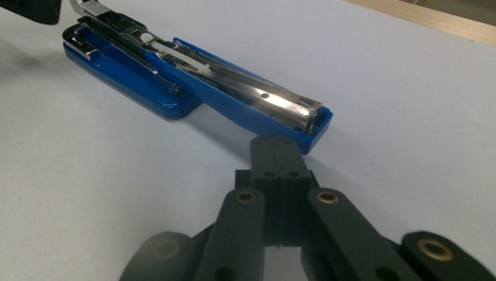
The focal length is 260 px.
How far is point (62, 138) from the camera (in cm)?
15.2
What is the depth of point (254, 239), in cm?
5.3
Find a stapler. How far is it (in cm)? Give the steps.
Position in the image: (166, 73)
Opposite edges: (174, 118), (204, 51)
Apparent size = √((204 − 174)² + (118 − 51)²) = 73 px
Actual size ≈ 4.5 cm
Distance from the camera = focal length × actual size / apparent size = 260 × 4.5 / 73 = 16.0 cm
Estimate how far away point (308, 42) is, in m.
0.221
